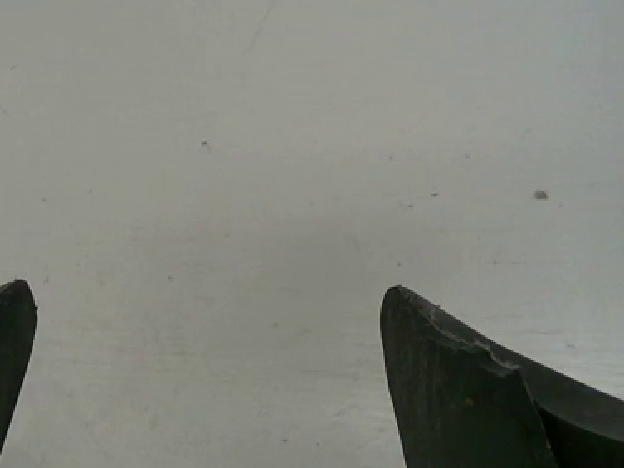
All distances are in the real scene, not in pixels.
Between the spot at pixel (x=424, y=287) and the spot at pixel (x=251, y=259), what's the distance?
Answer: ~103 millimetres.
Please compare the spot at pixel (x=558, y=369) and the spot at pixel (x=251, y=259) and say which is nearer to the camera.
Answer: The spot at pixel (x=558, y=369).
Depth estimate for the spot at pixel (x=571, y=65), please.
Answer: ~389 millimetres.
What's the range from the camera to the spot at pixel (x=264, y=143)?
Answer: ~420 millimetres.
Distance between the spot at pixel (x=571, y=65) and the spot at pixel (x=78, y=440) please
Answer: ~365 millimetres.
How far apart are the spot at pixel (x=357, y=324) and the spot at pixel (x=264, y=143) in real space, point to point?
Answer: ~132 millimetres.
Report the depth value at the spot at pixel (x=78, y=440).
Answer: ~382 millimetres.
What distance is the spot at pixel (x=424, y=287) from the camera at?
Answer: ~367 millimetres.
